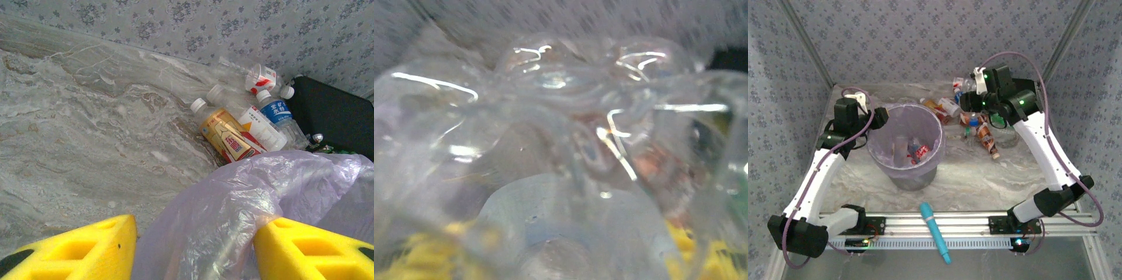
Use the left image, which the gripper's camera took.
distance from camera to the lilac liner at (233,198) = 8.3 centimeters.
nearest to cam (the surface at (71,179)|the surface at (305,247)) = The surface at (305,247).
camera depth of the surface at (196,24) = 49.7 centimeters.
